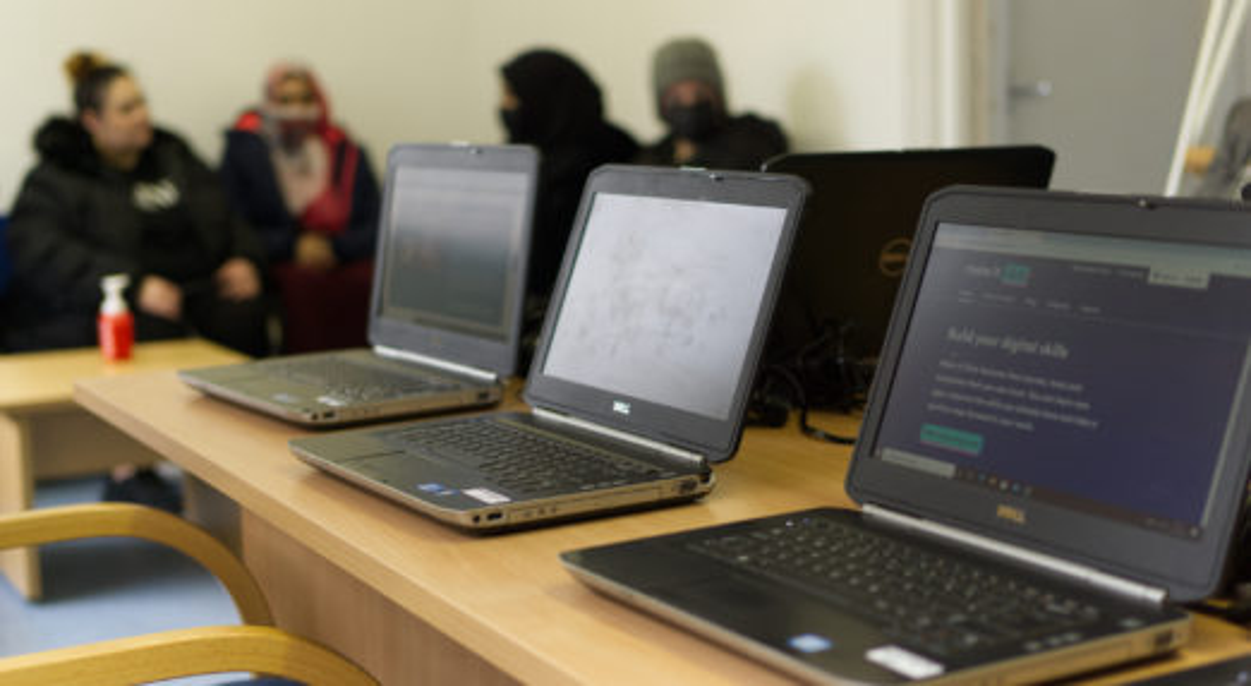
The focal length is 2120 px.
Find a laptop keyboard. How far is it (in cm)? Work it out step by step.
Position in the image: (902, 586)
Edges: (691, 543), (1094, 620)
Size in the image = sqrt((1094 - 691)^2 + (620 - 543)^2) = 410 px
Real size: about 28.7 cm
Distance from the camera = focal length * real size / size in the image = 2120 * 28.7 / 410 = 148.4 cm
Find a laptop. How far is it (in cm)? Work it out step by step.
Position in the image: (612, 363)
Edges: (434, 516), (804, 185)
Size in the image = sqrt((804 - 434)^2 + (516 - 185)^2) = 496 px
Real size: about 43.0 cm
Distance from the camera = focal length * real size / size in the image = 2120 * 43.0 / 496 = 183.8 cm
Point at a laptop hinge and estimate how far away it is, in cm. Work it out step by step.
Position in the image: (1026, 557)
Edges: (863, 507), (1165, 598)
Size in the image = sqrt((1165 - 863)^2 + (598 - 507)^2) = 315 px
Real size: about 21.9 cm
Distance from the camera = focal length * real size / size in the image = 2120 * 21.9 / 315 = 147.4 cm
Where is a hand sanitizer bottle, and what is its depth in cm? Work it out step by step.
Position in the image: (116, 320)
Edges: (113, 274), (116, 358)
Size in the image = sqrt((116 - 113)^2 + (358 - 274)^2) = 84 px
Real size: about 14.1 cm
Distance from the camera = focal length * real size / size in the image = 2120 * 14.1 / 84 = 355.9 cm
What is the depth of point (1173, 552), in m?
1.466
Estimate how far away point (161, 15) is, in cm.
513.6
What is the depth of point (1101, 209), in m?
1.570
